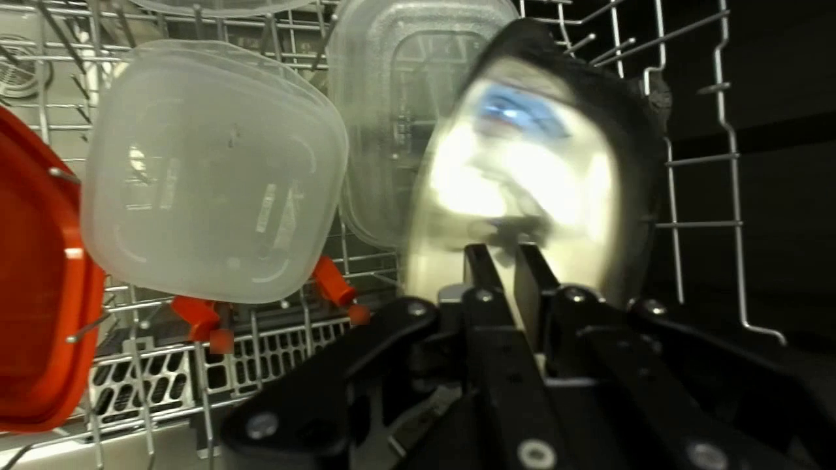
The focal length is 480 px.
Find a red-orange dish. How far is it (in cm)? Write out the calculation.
Location: (32, 281)
Opposite edges: (52, 151), (52, 429)
Apparent size = 429 - 151 = 278 px
Physical size ≈ 17.2 cm
Depth = focal length × physical size / apparent size = 480 × 17.2 / 278 = 29.7 cm
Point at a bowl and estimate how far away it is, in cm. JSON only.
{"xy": [523, 170], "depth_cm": 19.8}
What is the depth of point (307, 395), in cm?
9.4
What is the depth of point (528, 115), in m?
0.20
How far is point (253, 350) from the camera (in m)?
0.38
